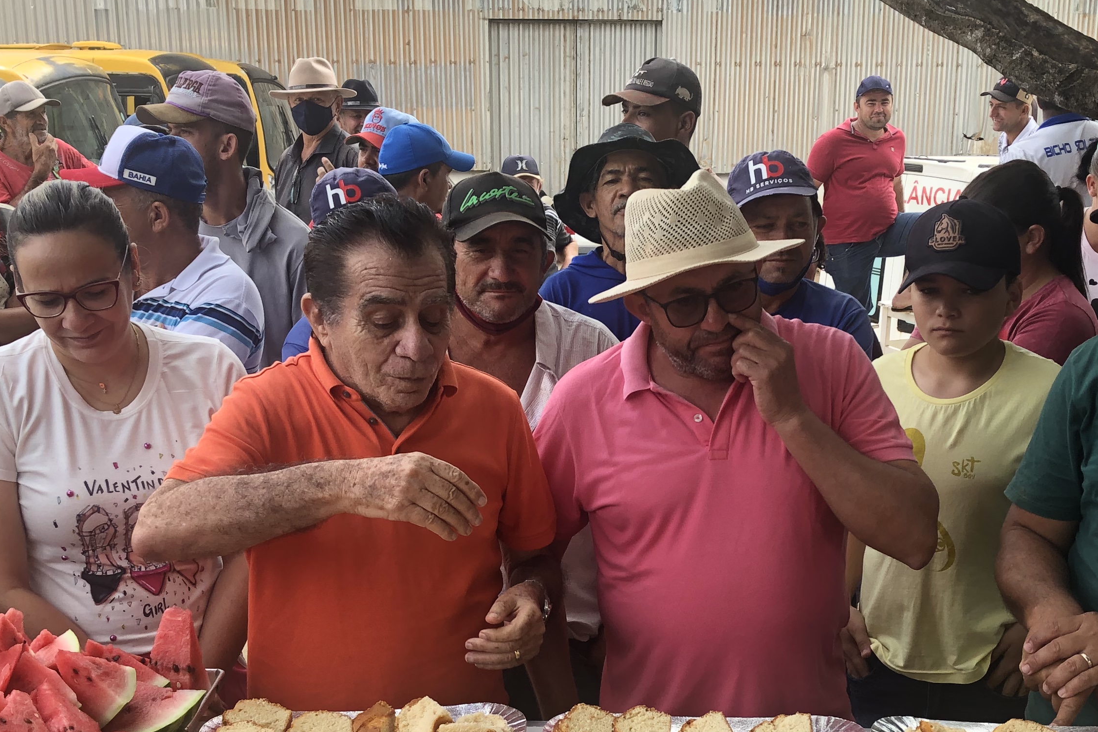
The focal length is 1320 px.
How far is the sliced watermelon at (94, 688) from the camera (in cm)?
291.4
